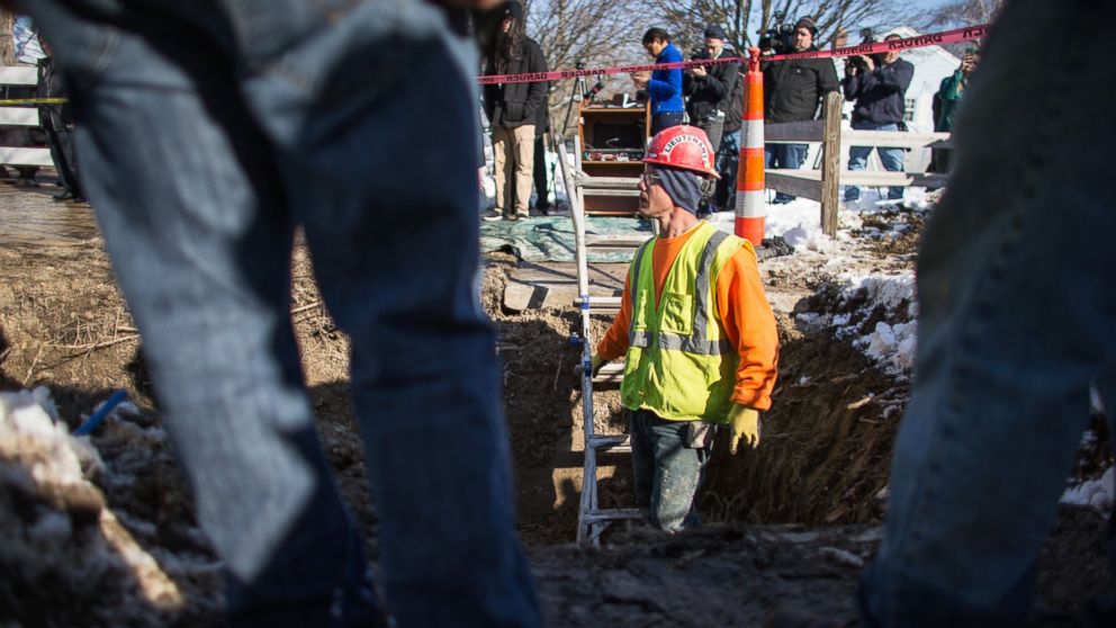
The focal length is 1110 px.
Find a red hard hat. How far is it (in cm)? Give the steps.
Pixel: (683, 150)
Edges: (651, 142), (712, 159)
Size in pixels = sqrt((712 - 651)^2 + (159 - 142)^2) = 63 px
Real size: about 26.0 cm
Depth = focal length * real size / size in pixels = 1110 * 26.0 / 63 = 458.1 cm
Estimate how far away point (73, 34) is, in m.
2.442
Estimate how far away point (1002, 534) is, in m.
2.462
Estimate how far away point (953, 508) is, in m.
2.465
